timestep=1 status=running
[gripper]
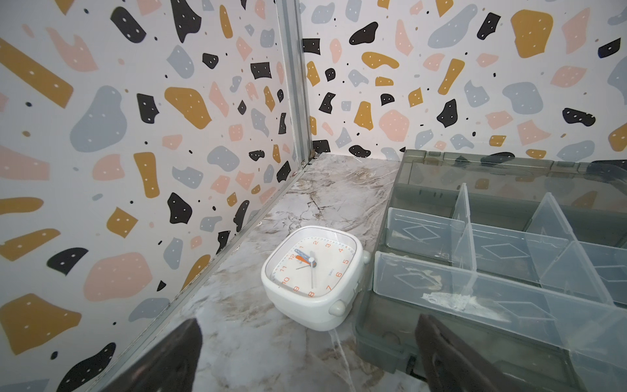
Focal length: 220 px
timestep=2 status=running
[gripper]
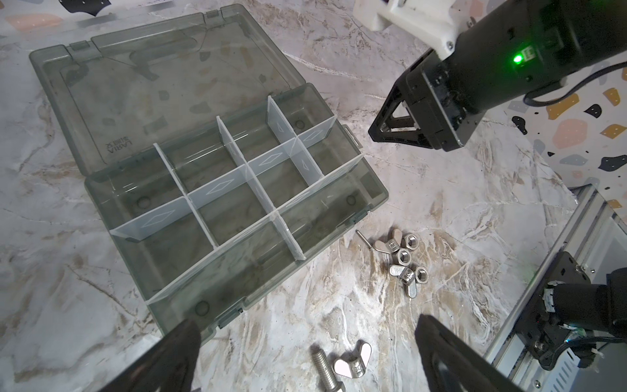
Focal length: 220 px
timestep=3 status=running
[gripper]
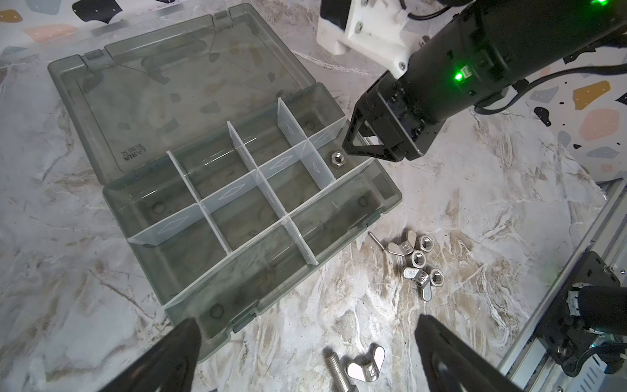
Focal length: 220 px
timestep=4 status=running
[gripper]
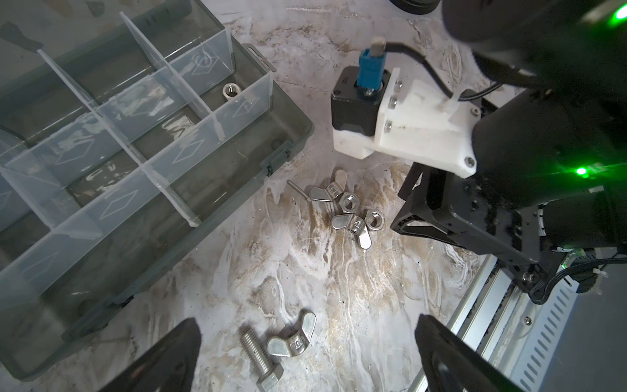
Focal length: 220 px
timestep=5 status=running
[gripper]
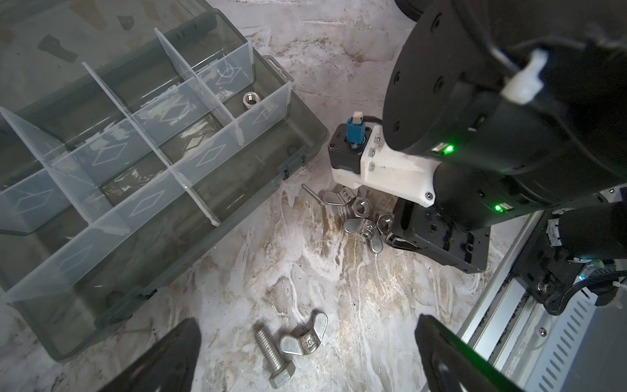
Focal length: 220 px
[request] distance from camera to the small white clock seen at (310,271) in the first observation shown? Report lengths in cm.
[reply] 21.7 cm
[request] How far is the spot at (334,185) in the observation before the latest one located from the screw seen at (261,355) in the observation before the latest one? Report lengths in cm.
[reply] 18.2 cm
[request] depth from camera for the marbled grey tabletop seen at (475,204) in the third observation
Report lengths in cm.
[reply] 37.8 cm
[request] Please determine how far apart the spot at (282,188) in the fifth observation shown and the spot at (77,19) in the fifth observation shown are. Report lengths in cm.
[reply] 33.0 cm
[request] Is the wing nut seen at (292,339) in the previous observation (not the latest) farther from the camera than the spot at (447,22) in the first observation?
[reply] no
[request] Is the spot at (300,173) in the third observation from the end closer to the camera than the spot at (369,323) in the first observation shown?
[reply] no
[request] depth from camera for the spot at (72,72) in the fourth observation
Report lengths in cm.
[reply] 21.3 cm
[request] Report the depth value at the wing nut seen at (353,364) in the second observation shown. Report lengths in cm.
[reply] 26.9 cm
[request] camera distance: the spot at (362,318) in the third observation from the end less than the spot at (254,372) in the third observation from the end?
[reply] no
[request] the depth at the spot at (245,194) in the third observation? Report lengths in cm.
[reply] 30.6 cm
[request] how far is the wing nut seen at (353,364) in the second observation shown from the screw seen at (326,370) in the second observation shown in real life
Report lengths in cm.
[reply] 3.5 cm
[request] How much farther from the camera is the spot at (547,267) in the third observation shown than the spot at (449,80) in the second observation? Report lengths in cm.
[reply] 20.9 cm
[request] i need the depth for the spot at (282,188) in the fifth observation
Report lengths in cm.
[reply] 27.2 cm
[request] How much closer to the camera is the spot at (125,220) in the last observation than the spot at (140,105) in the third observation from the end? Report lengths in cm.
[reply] 10.8 cm
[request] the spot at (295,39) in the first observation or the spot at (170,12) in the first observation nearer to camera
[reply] the spot at (170,12) in the first observation
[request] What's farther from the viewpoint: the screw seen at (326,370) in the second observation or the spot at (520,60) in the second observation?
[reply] the screw seen at (326,370) in the second observation
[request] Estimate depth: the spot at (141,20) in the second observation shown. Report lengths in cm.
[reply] 35.0 cm
